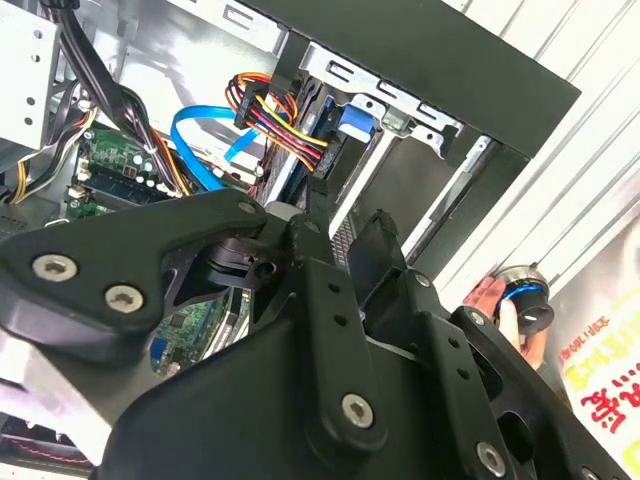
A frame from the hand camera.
1. is the spot at (141,462) closer than 1 inch to the camera
Return a boolean.
false
2. What's the z-distance of the spot at (635,215) from the camera?
16.8 inches
3. How far from the camera would you say the spot at (64,461) is?
13.1 inches
4. Need the camera-distance difference: the spot at (523,246) minus the spot at (173,59).
4.9 inches
5. Of the spot at (166,330) and the spot at (590,45), is the latter farther from the camera? Return a boolean.
false
6. What's the as-the-crow-flies distance from the spot at (166,330) to the spot at (141,462)?
17.2 inches
7. Give the 3D distance separating the spot at (590,45) and the spot at (173,59).
13.7 inches
